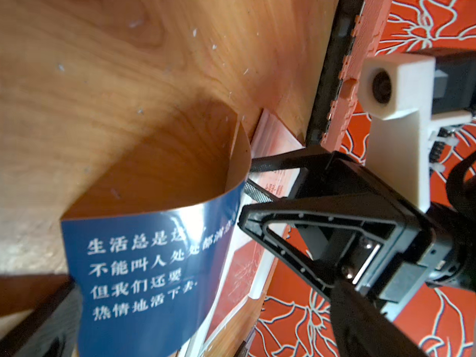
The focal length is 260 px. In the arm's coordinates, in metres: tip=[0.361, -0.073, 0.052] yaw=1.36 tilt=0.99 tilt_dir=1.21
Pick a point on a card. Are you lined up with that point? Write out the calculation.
Card: pixel (149, 284)
Spot straight below the gripper: (164, 266)
Offset right in the picture ≈ -0.007 m
Offset up in the picture ≈ -0.006 m
Picture right, in the arm's axes = (cos(yaw), sin(yaw)) = (cos(1.36), sin(1.36)) = (0.209, 0.978)
Picture up, in the arm's axes = (-sin(yaw), cos(yaw)) = (-0.978, 0.209)
Move = offset right × picture right + offset up × picture up = -0.007 × (0.209, 0.978) + (-0.006) × (-0.978, 0.209) = (0.004, -0.008) m
Goal = tip + move = (0.361, -0.073) + (0.004, -0.008) = (0.365, -0.081) m
Distance to move = √(0.004² + (-0.008)²) = 0.009 m
Lined up (within 0.02 m)? 0.009 < 0.02, so yes
